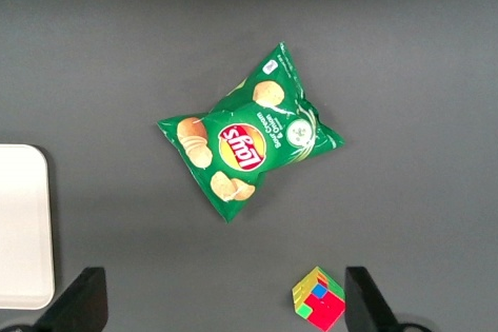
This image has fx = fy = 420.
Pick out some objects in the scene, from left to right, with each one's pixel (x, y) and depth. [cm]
green chip bag: [266, 122], 49.0 cm
colorful puzzle cube: [317, 298], 55.0 cm

